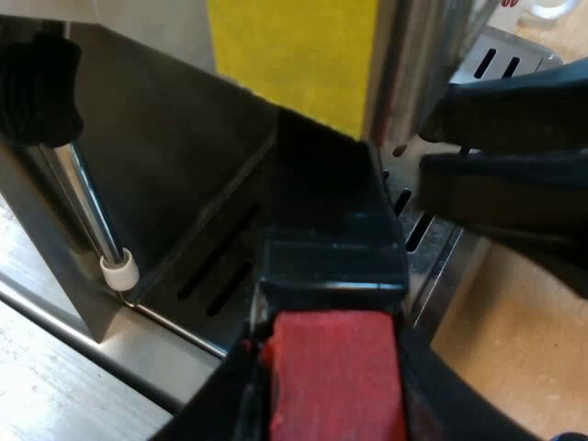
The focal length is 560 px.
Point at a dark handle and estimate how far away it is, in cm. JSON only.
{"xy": [39, 114], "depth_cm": 15.2}
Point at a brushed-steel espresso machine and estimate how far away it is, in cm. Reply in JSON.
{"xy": [135, 211], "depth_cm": 22.9}
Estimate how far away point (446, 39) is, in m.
0.08
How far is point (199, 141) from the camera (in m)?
0.25
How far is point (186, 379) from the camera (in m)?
0.24
